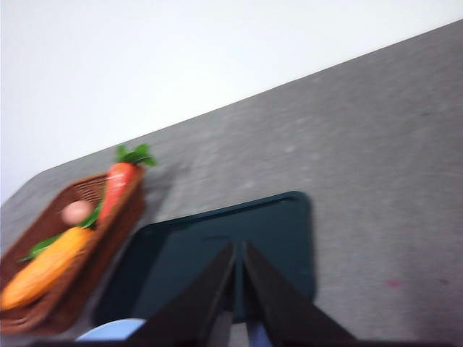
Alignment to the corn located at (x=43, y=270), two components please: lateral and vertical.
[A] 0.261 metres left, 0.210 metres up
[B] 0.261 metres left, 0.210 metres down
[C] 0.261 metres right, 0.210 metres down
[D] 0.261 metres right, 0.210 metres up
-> [B]
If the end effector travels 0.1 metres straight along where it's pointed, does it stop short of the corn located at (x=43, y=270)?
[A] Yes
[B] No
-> [A]
